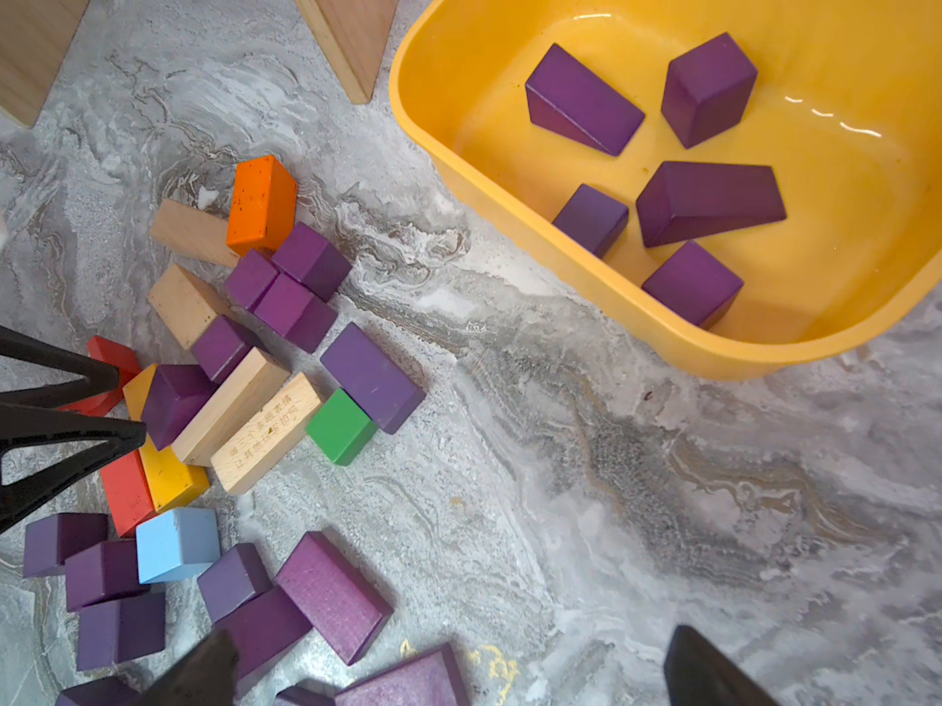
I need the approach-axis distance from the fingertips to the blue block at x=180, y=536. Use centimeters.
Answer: 12.6 centimeters
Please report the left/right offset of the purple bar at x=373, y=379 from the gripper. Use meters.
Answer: 0.040 meters to the left
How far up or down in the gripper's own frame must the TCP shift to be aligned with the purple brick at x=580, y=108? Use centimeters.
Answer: 10.8 centimeters up
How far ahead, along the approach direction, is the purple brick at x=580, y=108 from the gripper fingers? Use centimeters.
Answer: 22.5 centimeters
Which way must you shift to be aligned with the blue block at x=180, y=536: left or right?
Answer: left
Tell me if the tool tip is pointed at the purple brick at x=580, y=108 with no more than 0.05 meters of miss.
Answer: no
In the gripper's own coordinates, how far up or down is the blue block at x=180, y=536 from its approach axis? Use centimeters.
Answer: 8.7 centimeters down
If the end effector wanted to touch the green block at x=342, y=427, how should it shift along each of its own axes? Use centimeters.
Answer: 5.7 centimeters to the left; 3.9 centimeters down; 15.4 centimeters forward
